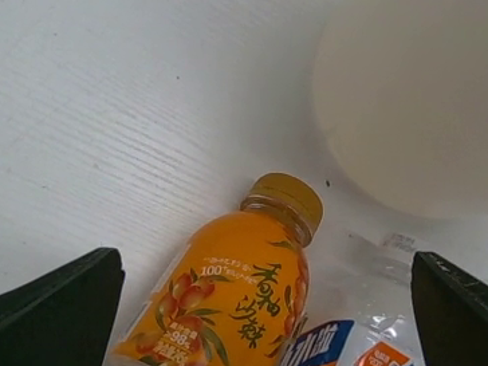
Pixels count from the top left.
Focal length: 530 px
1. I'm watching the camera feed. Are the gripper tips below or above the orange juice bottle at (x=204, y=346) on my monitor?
The gripper tips appear above the orange juice bottle at (x=204, y=346) in the picture.
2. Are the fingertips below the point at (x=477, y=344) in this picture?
No.
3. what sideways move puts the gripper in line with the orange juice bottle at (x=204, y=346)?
It's 2.4 centimetres to the left.
